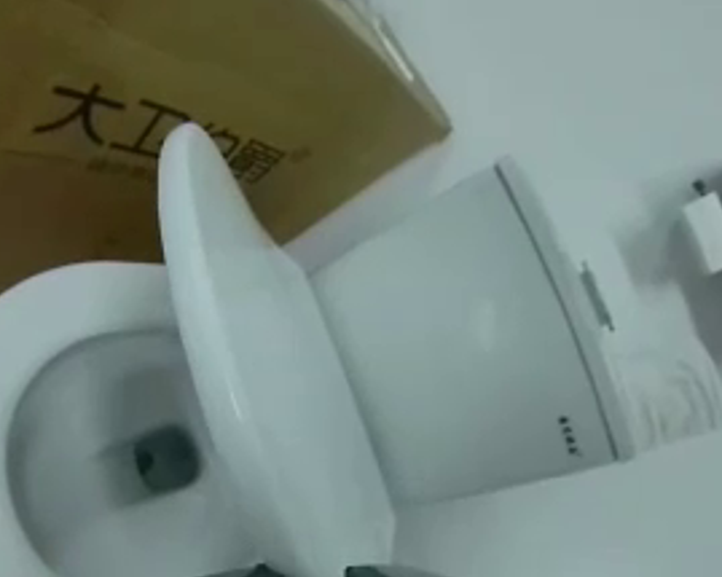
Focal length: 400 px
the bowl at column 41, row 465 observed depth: 0.263 m
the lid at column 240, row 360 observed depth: 0.104 m
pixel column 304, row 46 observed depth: 0.422 m
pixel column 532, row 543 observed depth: 0.620 m
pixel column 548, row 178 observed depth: 0.672 m
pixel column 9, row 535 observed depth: 0.159 m
